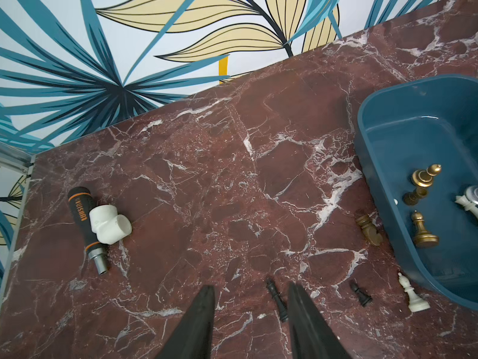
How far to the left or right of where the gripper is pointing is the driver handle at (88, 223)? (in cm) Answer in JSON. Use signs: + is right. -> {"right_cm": -26.3}
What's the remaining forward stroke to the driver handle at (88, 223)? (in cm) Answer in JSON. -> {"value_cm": 19.7}
